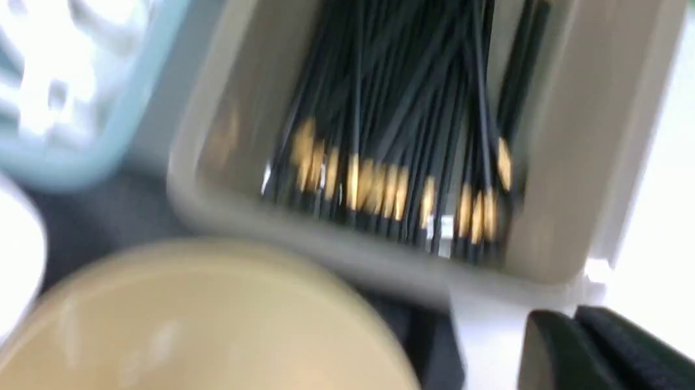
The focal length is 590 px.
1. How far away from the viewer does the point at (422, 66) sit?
approx. 37.0 cm
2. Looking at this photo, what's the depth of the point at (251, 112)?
approx. 33.4 cm
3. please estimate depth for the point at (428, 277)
approx. 29.3 cm
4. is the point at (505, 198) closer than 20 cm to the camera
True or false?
false
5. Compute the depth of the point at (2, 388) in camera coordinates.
approx. 28.5 cm
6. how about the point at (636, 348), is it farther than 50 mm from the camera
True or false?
true
